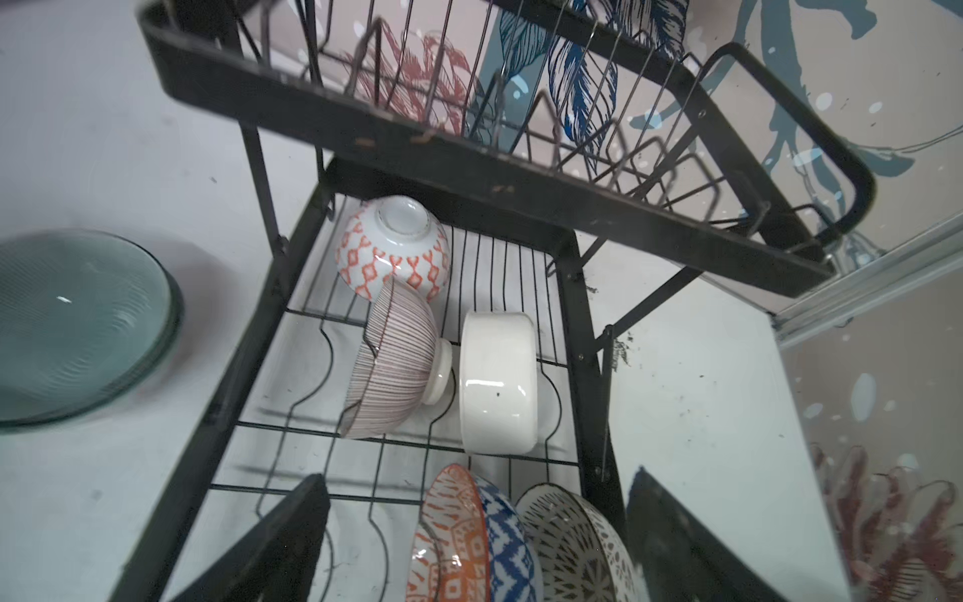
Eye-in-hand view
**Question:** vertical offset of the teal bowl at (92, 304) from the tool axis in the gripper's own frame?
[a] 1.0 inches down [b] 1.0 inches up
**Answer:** a

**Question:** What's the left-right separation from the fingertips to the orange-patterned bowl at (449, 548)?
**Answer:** 0.8 inches left.

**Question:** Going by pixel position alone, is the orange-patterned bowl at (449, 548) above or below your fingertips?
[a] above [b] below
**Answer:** b

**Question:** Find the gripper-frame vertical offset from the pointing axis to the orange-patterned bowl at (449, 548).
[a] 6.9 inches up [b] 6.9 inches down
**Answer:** b

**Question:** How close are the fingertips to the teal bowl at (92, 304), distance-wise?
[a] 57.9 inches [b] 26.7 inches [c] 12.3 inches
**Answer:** c

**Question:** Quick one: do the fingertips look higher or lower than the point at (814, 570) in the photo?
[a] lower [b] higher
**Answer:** b

